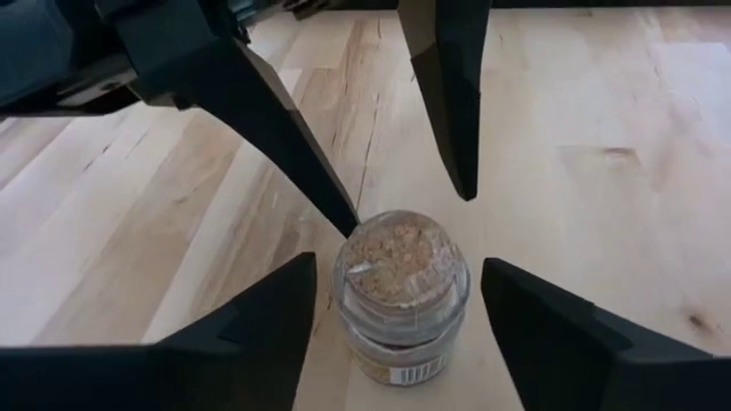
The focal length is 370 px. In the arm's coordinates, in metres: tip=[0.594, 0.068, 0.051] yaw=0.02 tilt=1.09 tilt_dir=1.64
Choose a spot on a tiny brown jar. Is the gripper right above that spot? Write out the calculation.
Tiny brown jar: at (401, 293)
Where the gripper would land: (403, 271)
Error right in the image ~ -0.001 m
Error up in the image ~ -0.010 m
Image right, in the arm's axes = (cos(yaw), sin(yaw)) = (cos(0.02), sin(0.02)) = (1.000, 0.020)
Image up, in the arm's axes = (-sin(yaw), cos(yaw)) = (-0.020, 1.000)
Move = error right * image right + error up * image up = -0.001 * (1.000, 0.020) + (-0.010) * (-0.020, 1.000) = (-0.001, -0.010) m
New position = tip + move = (0.594, 0.068) + (-0.001, -0.010) = (0.593, 0.058) m
Distance to move = sqrt((-0.001)**2 + (-0.010)**2) = 0.010 m
Lined up (within 0.02 m)? 0.010 < 0.02, so yes
